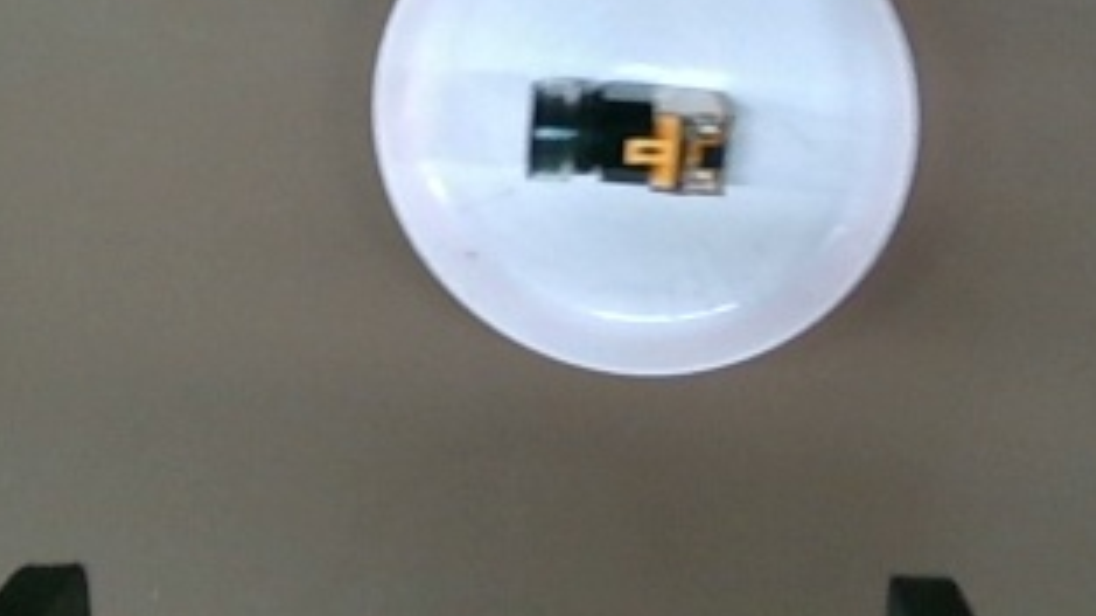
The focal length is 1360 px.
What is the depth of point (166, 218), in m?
0.515
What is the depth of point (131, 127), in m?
0.508
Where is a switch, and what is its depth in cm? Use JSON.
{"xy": [632, 131], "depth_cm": 44.6}
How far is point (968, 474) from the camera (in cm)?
49.6
